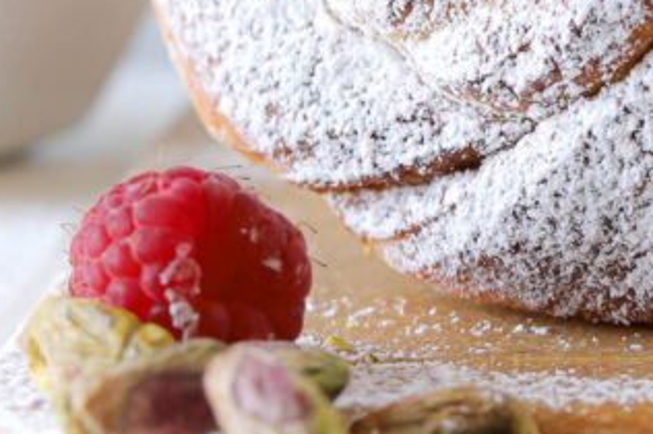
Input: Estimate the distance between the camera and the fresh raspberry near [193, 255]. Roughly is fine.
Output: ~301 millimeters
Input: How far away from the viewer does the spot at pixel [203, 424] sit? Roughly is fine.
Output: ~283 millimeters
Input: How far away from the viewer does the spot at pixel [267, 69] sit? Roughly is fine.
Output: ~330 millimeters
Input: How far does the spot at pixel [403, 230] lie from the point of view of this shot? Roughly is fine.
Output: ~325 millimeters
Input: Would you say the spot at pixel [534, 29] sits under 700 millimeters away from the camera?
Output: yes
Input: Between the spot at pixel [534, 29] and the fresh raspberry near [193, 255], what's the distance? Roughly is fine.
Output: ~39 millimeters
